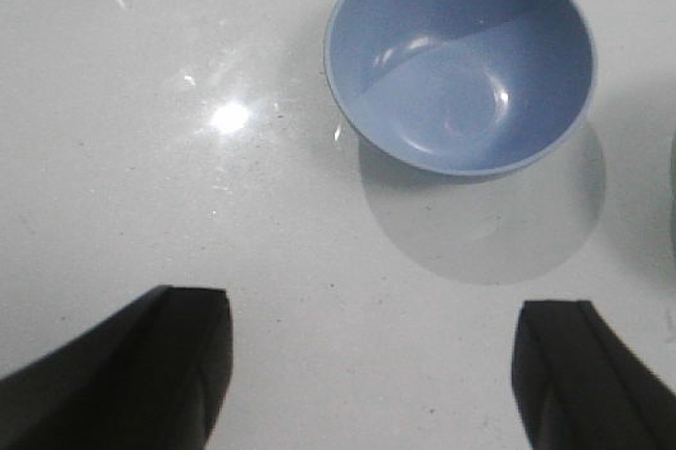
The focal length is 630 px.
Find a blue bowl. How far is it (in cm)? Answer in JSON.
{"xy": [461, 53], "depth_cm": 36.8}
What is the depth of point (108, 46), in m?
0.373
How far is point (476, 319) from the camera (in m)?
0.318
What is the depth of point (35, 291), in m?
0.319
